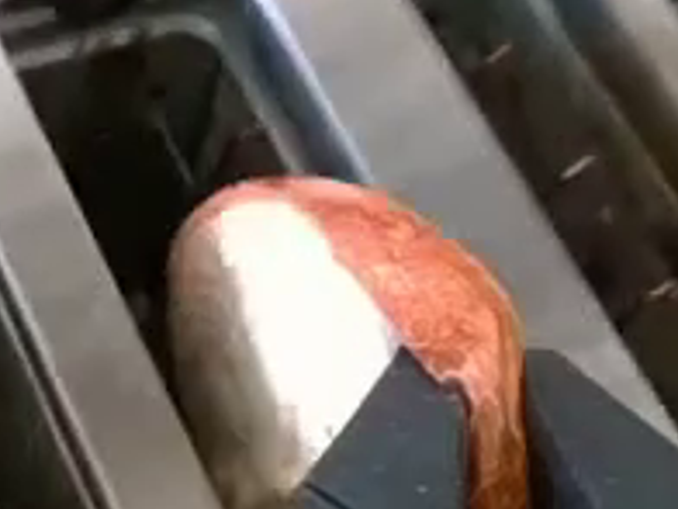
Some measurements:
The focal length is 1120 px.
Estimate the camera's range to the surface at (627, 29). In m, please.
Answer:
0.174
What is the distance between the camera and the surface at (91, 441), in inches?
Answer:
4.8
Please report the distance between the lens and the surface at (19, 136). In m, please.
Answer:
0.135
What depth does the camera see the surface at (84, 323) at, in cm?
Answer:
12.7
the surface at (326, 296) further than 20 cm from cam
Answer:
No
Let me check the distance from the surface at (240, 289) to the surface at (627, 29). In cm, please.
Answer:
8.6
